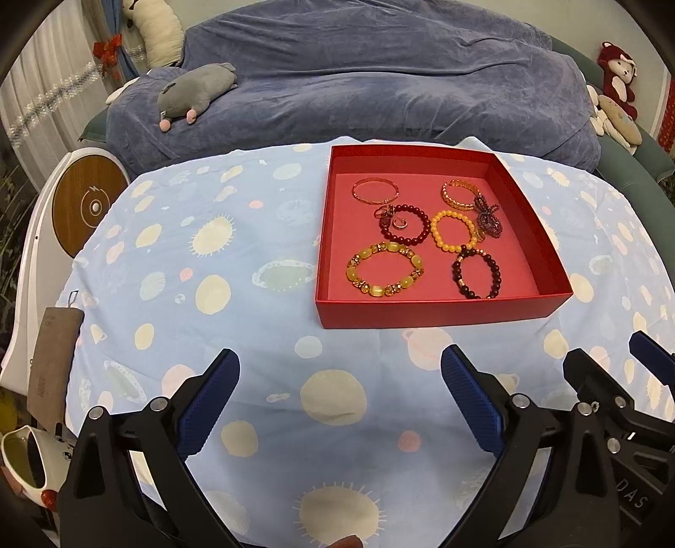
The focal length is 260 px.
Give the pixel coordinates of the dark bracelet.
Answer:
(477, 273)

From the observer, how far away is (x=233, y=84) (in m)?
0.928

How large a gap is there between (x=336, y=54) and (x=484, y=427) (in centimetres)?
131.4

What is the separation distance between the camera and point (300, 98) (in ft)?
2.464

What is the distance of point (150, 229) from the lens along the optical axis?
0.335 metres

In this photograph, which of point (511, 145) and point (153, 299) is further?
point (511, 145)

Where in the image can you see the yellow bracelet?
(385, 270)

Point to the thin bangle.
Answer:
(376, 191)

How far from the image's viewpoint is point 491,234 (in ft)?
0.899

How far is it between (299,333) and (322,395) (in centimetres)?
6.0

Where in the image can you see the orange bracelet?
(454, 231)

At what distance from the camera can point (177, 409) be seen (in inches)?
2.41

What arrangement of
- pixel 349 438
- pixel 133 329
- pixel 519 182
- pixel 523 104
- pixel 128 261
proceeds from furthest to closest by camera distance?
1. pixel 523 104
2. pixel 519 182
3. pixel 128 261
4. pixel 133 329
5. pixel 349 438

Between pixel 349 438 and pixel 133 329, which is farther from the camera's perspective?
pixel 133 329

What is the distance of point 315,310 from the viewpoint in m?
0.240

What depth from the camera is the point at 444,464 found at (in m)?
0.151

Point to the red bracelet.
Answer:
(406, 224)

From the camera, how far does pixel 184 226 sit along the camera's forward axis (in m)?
0.327

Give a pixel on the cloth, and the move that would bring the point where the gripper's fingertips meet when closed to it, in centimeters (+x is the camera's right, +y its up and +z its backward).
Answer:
(236, 304), offset (-10.2, 0.4, -11.8)

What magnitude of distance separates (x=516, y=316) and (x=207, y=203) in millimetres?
425

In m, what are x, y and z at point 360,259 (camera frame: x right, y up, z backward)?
(0.022, 0.015, -0.263)

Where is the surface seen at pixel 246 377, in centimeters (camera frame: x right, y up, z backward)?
(-8.0, -9.1, -20.5)

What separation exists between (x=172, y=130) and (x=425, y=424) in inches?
46.24
